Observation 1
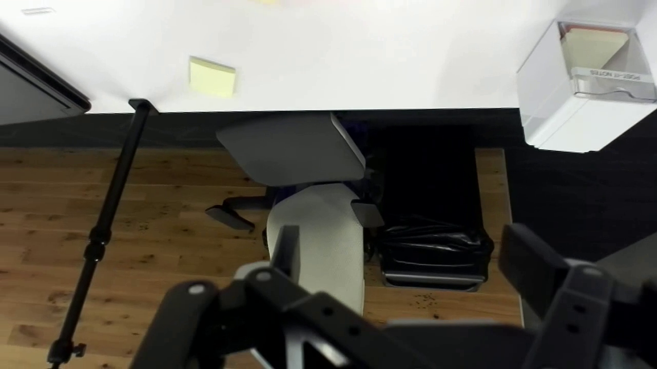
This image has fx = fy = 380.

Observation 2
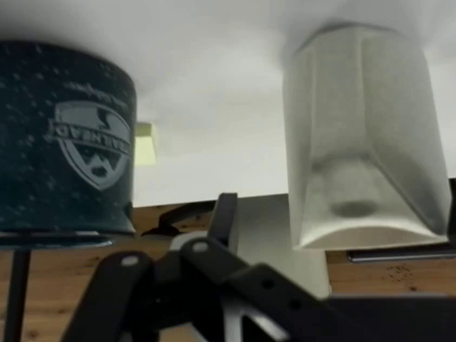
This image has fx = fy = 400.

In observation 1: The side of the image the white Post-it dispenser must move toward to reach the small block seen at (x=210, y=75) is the left.
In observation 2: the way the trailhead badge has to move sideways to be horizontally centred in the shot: right.
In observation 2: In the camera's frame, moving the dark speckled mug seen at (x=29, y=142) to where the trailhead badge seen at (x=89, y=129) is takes 1.8 cm right, 0.6 cm up and 1.7 cm forward.
